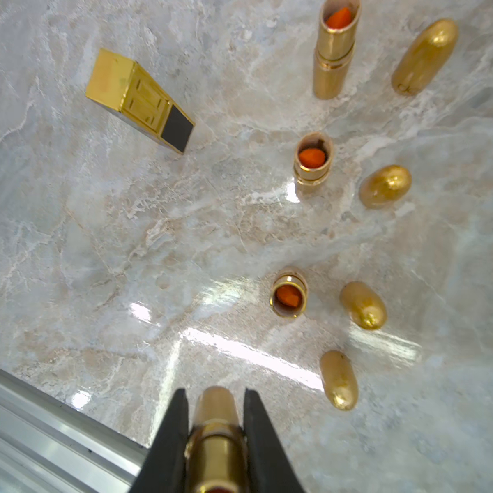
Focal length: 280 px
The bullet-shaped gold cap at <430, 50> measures 1.8 centimetres across.
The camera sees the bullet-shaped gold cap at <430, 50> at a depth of 13.0 centimetres.
